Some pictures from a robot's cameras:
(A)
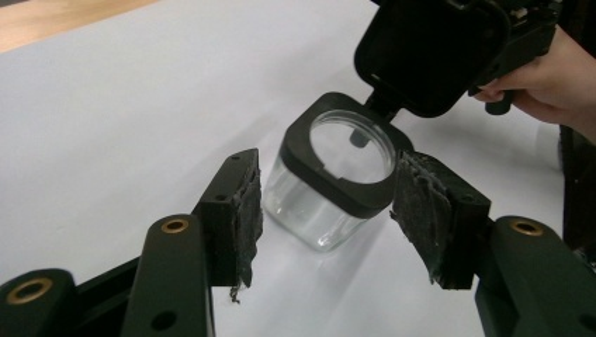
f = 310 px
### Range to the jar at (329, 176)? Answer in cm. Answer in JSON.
{"value_cm": 16.9}

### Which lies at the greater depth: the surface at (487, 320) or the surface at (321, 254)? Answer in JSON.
{"value": "surface at (321, 254)"}

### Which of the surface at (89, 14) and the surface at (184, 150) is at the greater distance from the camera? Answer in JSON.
{"value": "surface at (89, 14)"}

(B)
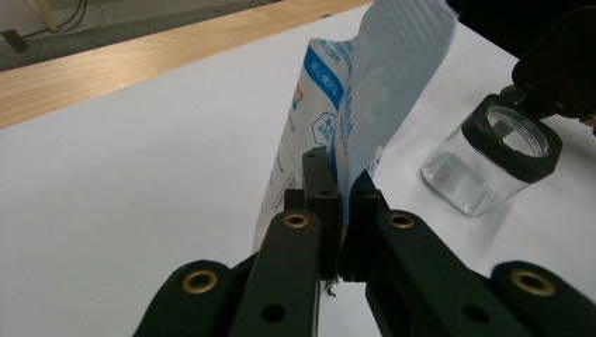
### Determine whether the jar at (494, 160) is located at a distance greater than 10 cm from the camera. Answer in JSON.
{"value": true}

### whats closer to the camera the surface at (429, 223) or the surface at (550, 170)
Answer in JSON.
{"value": "surface at (550, 170)"}

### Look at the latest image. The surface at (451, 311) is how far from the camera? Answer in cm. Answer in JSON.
{"value_cm": 4.9}

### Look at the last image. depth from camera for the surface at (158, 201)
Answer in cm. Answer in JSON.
{"value_cm": 22.5}

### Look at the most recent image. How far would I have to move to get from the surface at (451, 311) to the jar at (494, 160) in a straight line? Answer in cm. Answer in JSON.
{"value_cm": 23.5}

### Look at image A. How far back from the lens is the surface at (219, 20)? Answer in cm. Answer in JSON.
{"value_cm": 36.1}

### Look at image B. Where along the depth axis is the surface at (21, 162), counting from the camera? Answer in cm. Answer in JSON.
{"value_cm": 21.7}

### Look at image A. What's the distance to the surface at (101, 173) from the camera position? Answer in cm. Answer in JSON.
{"value_cm": 21.9}

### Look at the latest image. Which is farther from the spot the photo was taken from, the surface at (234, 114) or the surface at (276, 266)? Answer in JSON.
{"value": "surface at (234, 114)"}

